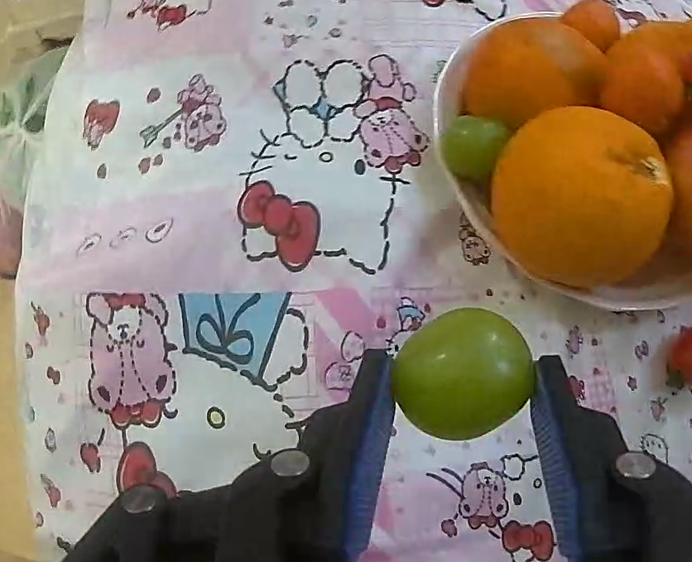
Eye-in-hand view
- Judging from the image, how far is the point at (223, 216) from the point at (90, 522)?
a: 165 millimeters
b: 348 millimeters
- a
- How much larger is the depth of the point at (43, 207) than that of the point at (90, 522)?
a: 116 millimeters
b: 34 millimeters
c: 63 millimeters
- c
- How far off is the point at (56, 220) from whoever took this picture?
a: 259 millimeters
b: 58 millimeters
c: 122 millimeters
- a
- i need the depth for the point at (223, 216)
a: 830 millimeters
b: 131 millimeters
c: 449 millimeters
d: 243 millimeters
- d
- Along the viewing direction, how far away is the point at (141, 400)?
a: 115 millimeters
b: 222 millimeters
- b
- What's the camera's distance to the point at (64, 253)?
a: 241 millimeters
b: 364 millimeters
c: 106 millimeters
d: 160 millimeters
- a
